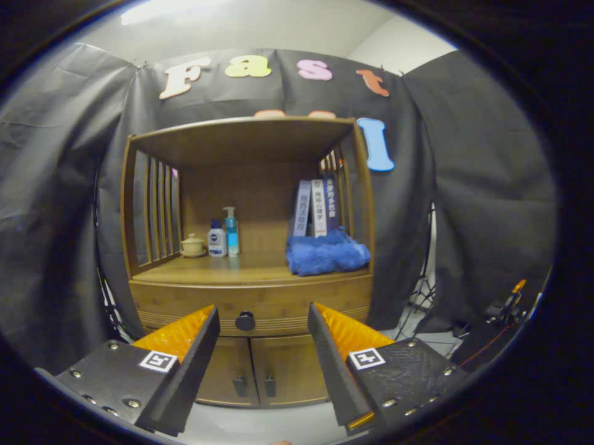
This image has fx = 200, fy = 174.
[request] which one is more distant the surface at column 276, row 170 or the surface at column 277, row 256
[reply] The surface at column 276, row 170.
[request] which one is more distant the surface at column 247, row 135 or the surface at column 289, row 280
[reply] The surface at column 247, row 135.
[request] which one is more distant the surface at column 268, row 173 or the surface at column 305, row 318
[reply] The surface at column 268, row 173.
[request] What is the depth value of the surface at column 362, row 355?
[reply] About 2.6 inches.
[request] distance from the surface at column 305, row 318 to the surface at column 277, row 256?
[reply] About 10.8 inches.
